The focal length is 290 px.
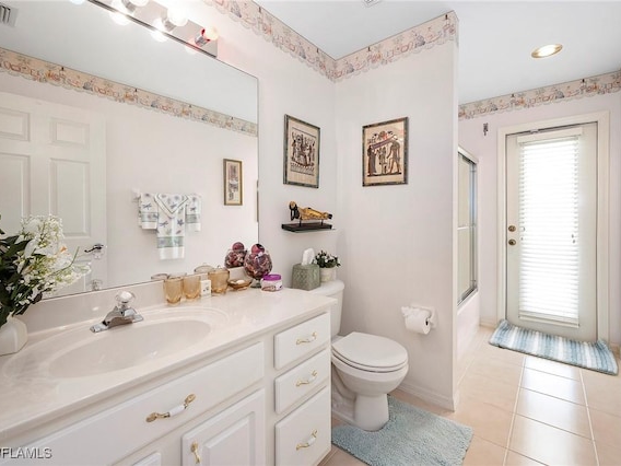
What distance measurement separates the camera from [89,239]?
1155 millimetres

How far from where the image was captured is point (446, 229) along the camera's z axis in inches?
70.9

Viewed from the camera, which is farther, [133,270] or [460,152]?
[460,152]

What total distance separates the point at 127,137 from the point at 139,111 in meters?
0.13

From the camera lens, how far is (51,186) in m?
1.07

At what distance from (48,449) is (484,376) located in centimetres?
249

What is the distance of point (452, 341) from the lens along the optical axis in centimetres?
180

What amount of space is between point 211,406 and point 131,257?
715 millimetres

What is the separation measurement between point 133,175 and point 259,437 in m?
1.13

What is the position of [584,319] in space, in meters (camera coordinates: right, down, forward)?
(2.55, 0.81, 2.59)

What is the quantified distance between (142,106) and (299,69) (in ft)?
3.65

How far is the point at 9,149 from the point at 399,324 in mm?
2097

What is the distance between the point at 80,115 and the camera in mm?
1124

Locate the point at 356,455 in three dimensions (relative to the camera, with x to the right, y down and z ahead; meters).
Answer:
(0.24, 1.13, 1.47)

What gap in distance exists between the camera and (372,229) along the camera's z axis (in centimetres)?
214

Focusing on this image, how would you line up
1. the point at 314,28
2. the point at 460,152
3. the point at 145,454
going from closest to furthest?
the point at 145,454 < the point at 314,28 < the point at 460,152

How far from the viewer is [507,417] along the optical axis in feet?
5.60

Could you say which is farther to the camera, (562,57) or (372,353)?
(562,57)

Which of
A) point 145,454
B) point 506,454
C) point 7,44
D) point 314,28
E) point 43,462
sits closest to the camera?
point 43,462

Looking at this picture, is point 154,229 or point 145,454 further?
point 154,229

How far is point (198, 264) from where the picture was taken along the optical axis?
1.47 m

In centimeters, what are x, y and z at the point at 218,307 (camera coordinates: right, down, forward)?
(-39, 32, 126)

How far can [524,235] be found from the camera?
2855 millimetres
